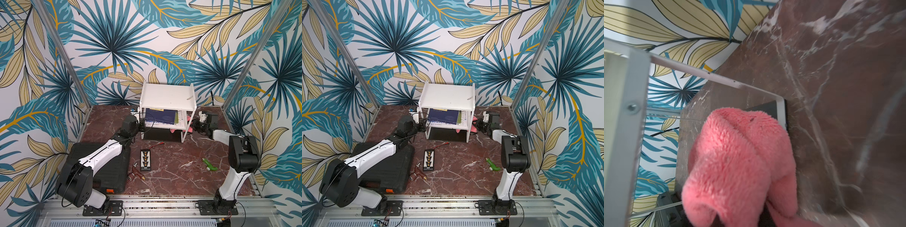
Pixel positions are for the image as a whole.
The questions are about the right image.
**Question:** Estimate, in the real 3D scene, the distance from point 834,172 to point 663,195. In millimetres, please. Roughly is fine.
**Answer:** 733 mm

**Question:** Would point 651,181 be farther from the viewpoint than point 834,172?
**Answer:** yes

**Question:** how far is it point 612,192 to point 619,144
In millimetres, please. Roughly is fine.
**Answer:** 24 mm

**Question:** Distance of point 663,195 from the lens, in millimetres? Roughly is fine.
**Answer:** 566 mm

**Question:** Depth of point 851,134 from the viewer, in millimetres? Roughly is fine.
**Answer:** 136 mm

